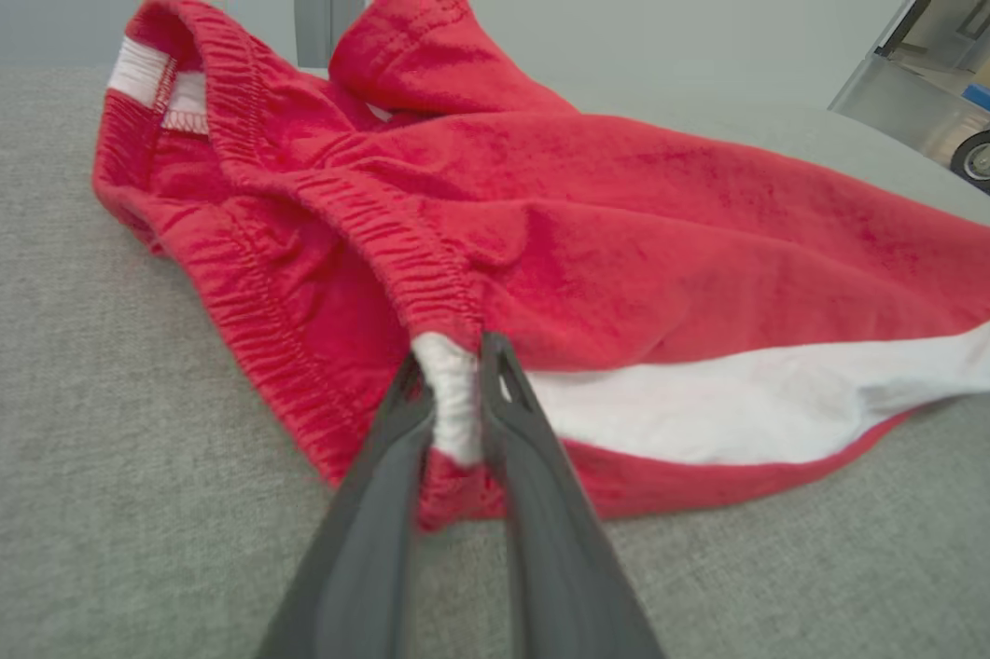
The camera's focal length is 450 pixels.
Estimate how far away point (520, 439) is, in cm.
7.3
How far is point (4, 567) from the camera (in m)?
0.077
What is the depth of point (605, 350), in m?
0.120
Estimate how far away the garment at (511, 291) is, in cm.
13.9
